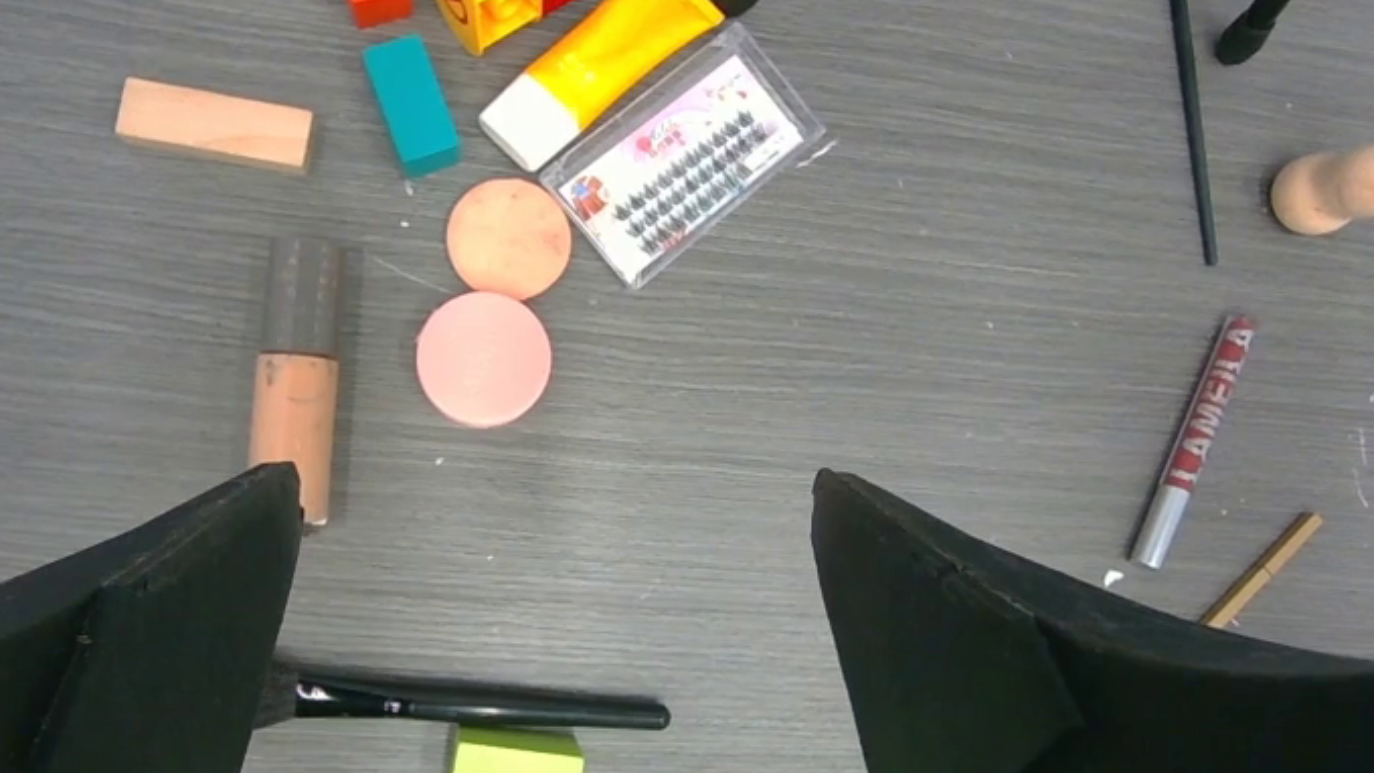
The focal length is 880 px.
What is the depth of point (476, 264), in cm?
36.9
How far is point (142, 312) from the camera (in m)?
0.35
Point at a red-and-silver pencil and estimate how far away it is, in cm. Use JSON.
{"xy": [1209, 407], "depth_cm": 40.8}
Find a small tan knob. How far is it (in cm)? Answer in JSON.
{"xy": [1334, 187], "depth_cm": 39.9}
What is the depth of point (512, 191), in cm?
37.4
